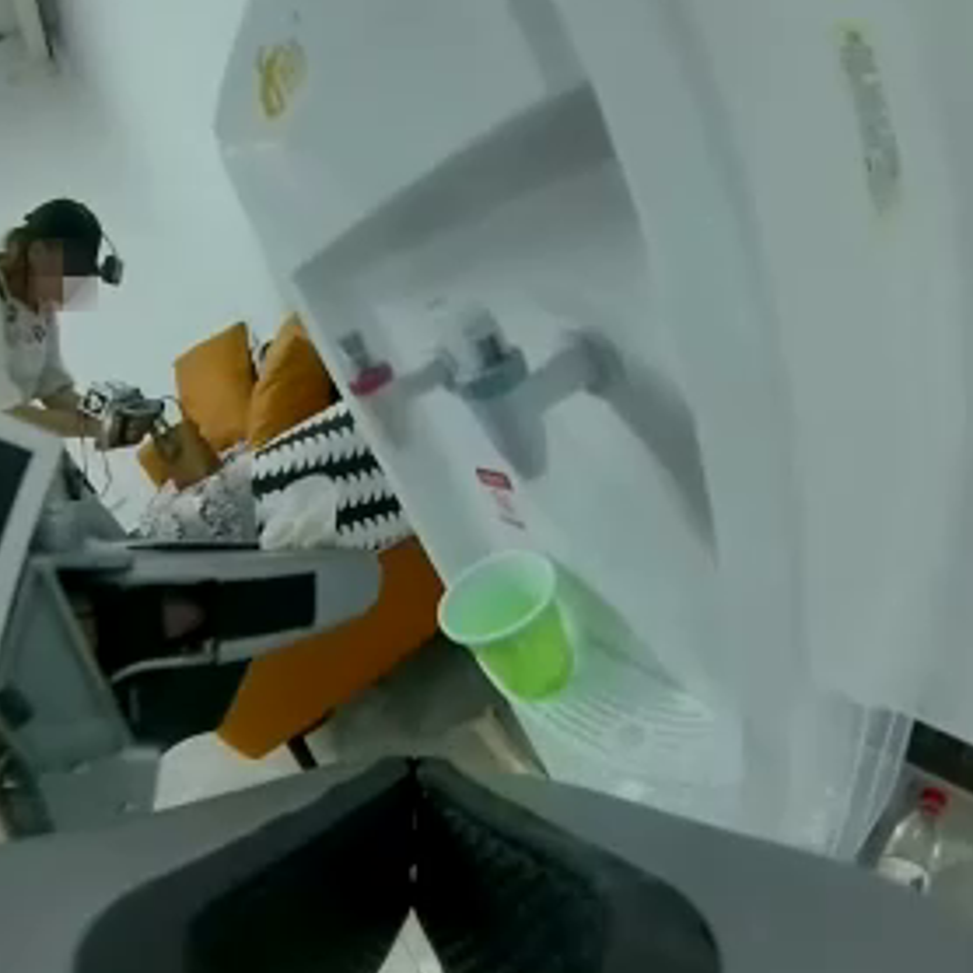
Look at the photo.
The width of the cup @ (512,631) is 6.6 cm.
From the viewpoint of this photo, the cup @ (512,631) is 29.2 cm away.
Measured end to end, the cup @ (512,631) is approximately 9.6 cm.
